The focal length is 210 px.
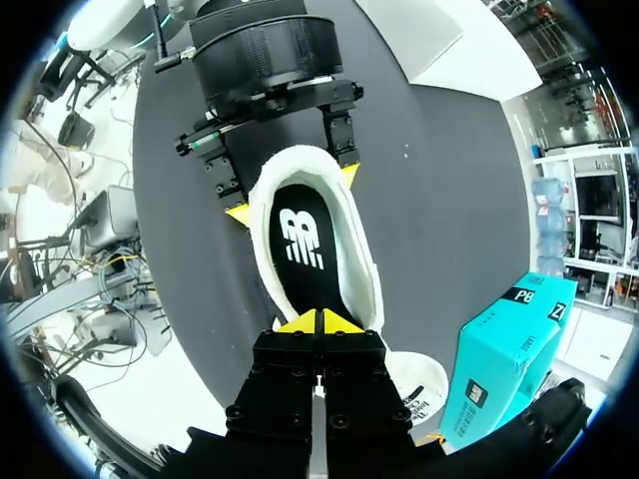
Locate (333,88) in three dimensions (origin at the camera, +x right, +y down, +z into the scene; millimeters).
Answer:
(9, -105, 124)

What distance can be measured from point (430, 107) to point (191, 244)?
374 mm

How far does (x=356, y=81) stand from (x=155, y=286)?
372 mm

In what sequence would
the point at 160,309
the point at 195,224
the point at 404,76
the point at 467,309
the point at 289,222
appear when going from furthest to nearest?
1. the point at 160,309
2. the point at 467,309
3. the point at 404,76
4. the point at 195,224
5. the point at 289,222

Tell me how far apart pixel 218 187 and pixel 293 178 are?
61 mm

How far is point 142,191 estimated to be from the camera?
0.617 feet

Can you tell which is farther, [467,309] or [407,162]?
[467,309]

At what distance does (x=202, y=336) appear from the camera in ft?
0.695

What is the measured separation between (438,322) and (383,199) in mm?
209

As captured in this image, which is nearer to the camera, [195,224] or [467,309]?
[195,224]

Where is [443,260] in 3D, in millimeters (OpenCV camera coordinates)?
(172, 36, 260)

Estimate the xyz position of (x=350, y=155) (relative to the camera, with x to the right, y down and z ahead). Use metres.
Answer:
(0.025, -0.069, 0.171)

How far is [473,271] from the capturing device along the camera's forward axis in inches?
10.82

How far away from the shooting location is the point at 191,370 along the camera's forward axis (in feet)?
3.035

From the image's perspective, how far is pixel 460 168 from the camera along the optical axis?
10.18 inches

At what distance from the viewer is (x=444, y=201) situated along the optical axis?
0.835 feet

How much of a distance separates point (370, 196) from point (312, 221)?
9.1cm

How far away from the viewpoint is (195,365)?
0.212m

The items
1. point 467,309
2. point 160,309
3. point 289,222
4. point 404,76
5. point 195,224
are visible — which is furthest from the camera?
point 160,309

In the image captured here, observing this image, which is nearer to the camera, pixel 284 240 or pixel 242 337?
pixel 284 240

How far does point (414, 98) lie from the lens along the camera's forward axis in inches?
9.43

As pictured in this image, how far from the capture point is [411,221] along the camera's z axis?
0.246m

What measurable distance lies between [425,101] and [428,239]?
208 millimetres
